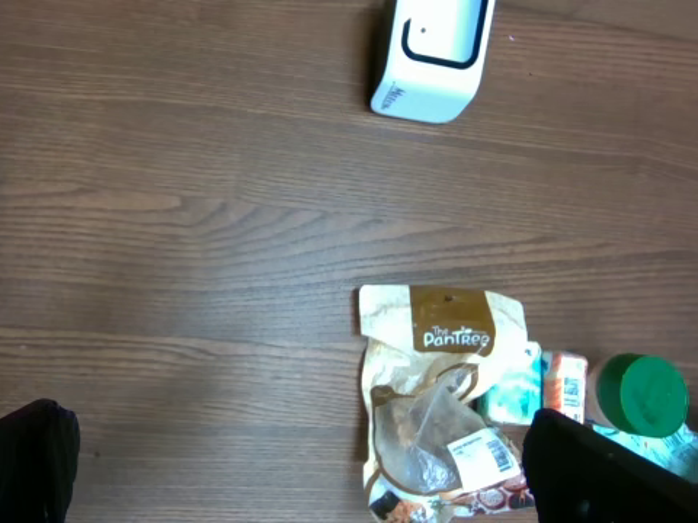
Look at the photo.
Query: The green lid lands on which side, right or left, if the image is flipped top-to-bottom?
Result: Right
Query: In a horizontally flipped print of this photo, which half, left or right, should you tell a friend to check for the green lid?
Result: Left
